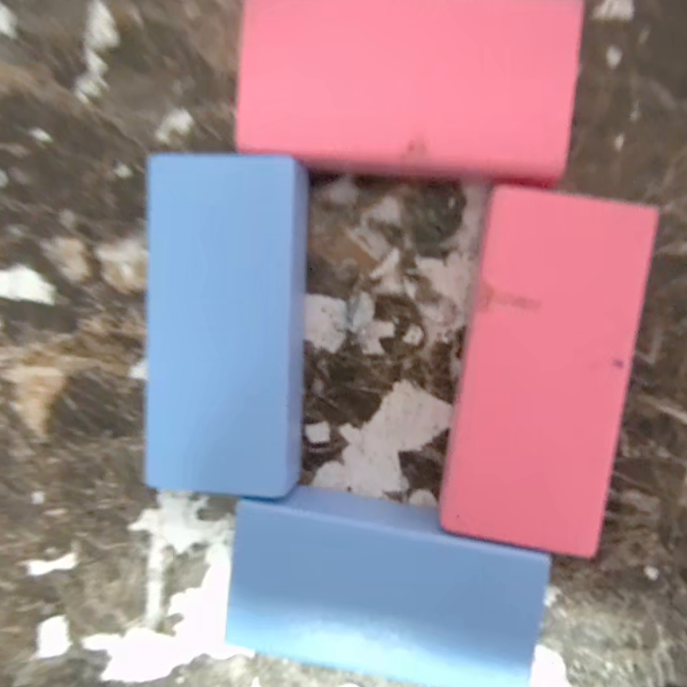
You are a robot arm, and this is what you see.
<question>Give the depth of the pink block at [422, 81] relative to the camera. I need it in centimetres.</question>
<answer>Approximately 11.7 cm.</answer>
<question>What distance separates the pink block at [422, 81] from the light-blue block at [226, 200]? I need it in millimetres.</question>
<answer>Best guess: 41 mm.</answer>
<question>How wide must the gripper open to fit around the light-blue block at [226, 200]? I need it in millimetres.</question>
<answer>Somewhere near 30 mm.</answer>
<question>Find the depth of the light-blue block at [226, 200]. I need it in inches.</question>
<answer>Its depth is about 4.9 in.</answer>
